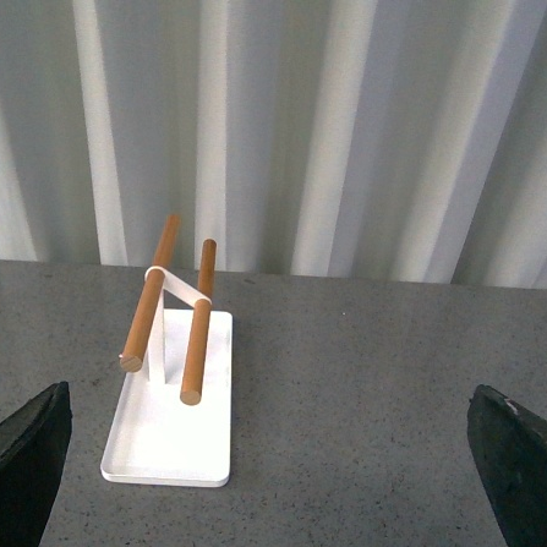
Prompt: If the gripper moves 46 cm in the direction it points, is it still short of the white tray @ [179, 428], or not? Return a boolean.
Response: False

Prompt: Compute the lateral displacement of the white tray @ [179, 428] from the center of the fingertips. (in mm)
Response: Left by 46 mm.

